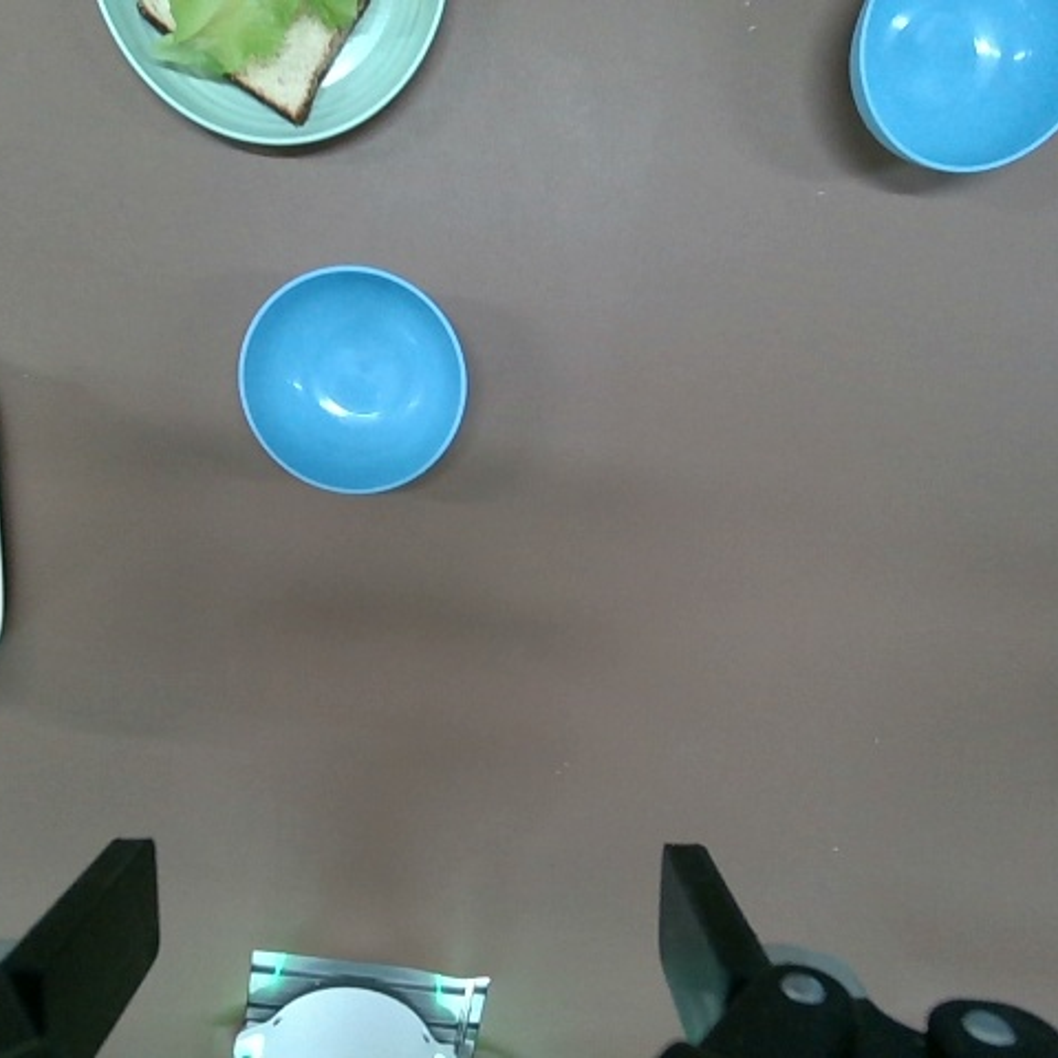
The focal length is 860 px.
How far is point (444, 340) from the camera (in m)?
0.514
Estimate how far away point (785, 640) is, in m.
0.619
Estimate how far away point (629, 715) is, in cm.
63.5
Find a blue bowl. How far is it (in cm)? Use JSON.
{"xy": [351, 358], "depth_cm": 54.5}
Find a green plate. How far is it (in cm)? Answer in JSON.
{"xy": [395, 34], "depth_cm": 49.1}
